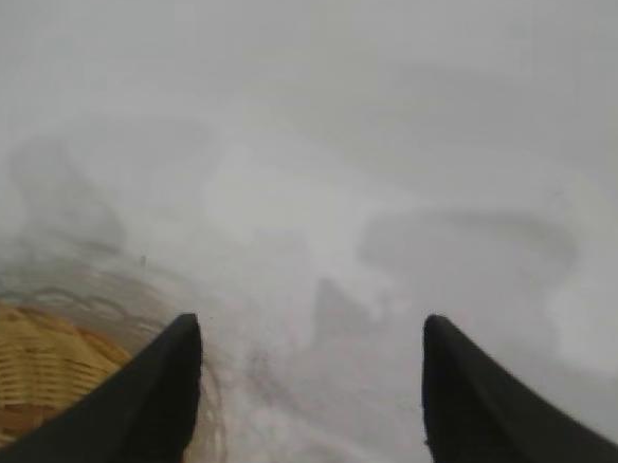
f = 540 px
Q: Find the basket. Give the pixel, then the depth in m.
A: (31, 377), 0.258 metres
Q: How far away from the viewer does point (412, 22) sit? Report lengths in m. Reply in plain English.
A: Its depth is about 0.241 metres.
